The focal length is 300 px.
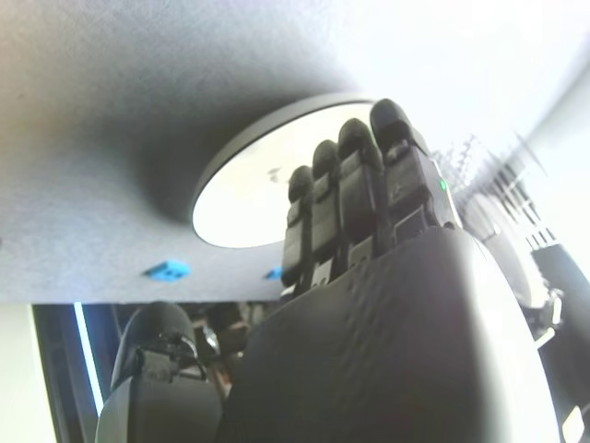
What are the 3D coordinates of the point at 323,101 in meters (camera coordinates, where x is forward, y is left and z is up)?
(0.160, -0.004, 0.071)

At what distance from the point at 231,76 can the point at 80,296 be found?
0.926 feet

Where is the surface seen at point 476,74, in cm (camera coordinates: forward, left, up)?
(25.6, -13.6, 13.7)

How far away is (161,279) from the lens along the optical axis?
0.33 metres

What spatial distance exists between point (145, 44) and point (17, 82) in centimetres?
5.0

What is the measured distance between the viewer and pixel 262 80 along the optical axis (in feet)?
0.54

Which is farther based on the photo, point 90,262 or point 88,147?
point 90,262

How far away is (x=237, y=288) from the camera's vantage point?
0.55 m

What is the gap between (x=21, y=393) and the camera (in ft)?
1.34

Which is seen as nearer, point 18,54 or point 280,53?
point 18,54

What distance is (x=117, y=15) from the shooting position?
0.11 metres

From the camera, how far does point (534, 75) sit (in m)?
0.30

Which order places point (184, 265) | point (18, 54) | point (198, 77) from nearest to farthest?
point (18, 54), point (198, 77), point (184, 265)

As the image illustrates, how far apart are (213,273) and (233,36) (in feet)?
1.09

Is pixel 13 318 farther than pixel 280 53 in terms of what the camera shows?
Yes

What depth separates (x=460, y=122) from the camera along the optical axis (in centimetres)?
32.5

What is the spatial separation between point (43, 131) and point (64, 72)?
1.36 inches

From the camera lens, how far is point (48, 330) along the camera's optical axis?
0.47 metres

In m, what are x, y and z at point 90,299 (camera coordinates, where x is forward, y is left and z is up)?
(0.318, 0.237, -0.067)

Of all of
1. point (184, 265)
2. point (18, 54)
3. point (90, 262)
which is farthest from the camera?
point (184, 265)

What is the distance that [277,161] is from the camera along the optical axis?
24.1cm

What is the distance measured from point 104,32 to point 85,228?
0.477ft

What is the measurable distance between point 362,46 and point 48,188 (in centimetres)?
19.4
